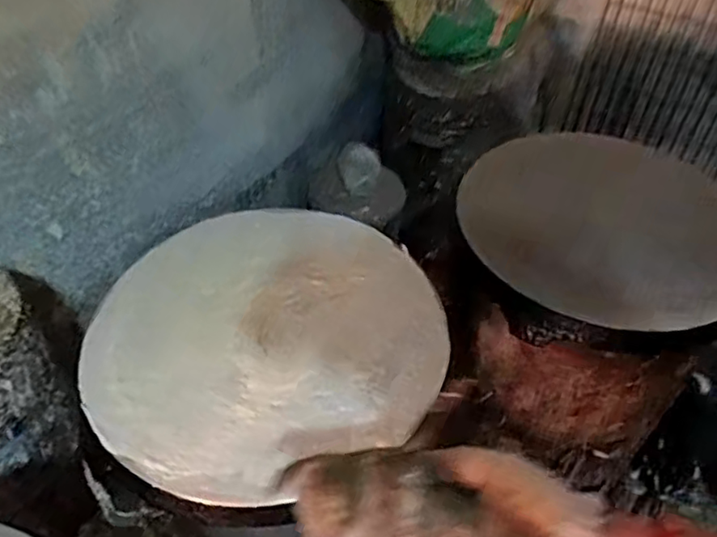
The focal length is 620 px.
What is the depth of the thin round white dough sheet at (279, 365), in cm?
66.0
